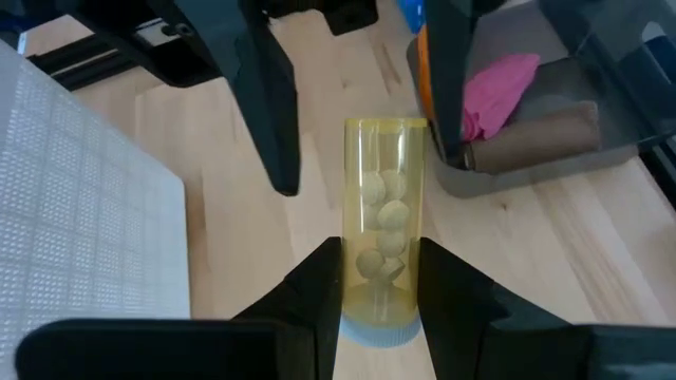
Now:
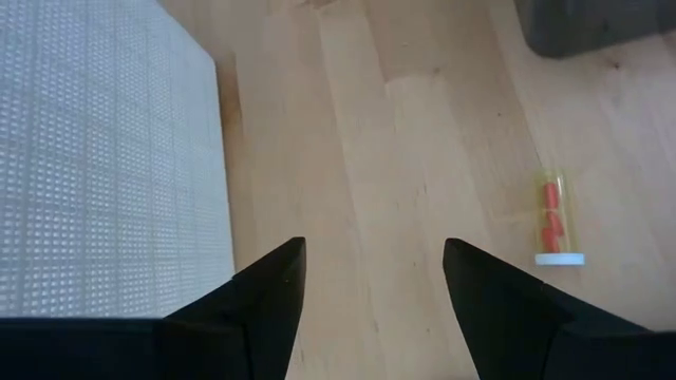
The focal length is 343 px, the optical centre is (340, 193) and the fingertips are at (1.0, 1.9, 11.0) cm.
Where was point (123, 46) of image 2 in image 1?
[106, 195]
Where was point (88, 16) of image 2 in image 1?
[80, 177]
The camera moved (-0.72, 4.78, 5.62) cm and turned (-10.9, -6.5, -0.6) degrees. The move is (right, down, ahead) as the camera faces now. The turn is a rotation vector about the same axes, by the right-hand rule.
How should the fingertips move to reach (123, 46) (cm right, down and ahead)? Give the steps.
In image 1: (106, 195)
Lens distortion: small
Corrected for the turn = (106, 195) rotated by (10.9, 6.5, 0.6) degrees = (156, 129)
Disparity in y = 129 - 46 = 83 px
Pixels from centre = 129 - 193 = -64 px
Depth = (focal length * move down - pixels from centre * move ahead) / disparity = (343 * 4.78 - (-64) * 5.62) / 83 = (1639.54 - (-359.68)) / 83 = 1999.22 / 83 = 24.1 cm
Right of the camera ~ -15.5 cm
Down from the camera ~ -10.5 cm
Offset = (right, down, depth) - fingertips = (-15.5, -10.5, 24.1) - (1.0, 1.9, 11.0) = (-16.5, -12.4, 13.1) cm
Between the fingers? no
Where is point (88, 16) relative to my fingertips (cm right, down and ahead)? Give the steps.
In image 1: (80, 177)
Lens distortion: small
Corrected for the turn = (80, 177) rotated by (10.9, 6.5, 0.6) degrees = (131, 111)
Disparity in y = 111 - 16 = 95 px
Pixels from centre = 111 - 193 = -82 px
Depth = (focal length * move down - pixels from centre * move ahead) / disparity = (343 * 4.78 - (-82) * 5.62) / 95 = (1639.54 - (-460.84)) / 95 = 2100.38 / 95 = 22.1 cm
Right of the camera ~ -16.5 cm
Down from the camera ~ -11.6 cm
Offset = (right, down, depth) - fingertips = (-16.5, -11.6, 22.1) - (1.0, 1.9, 11.0) = (-17.5, -13.5, 11.1) cm
Between the fingers? no
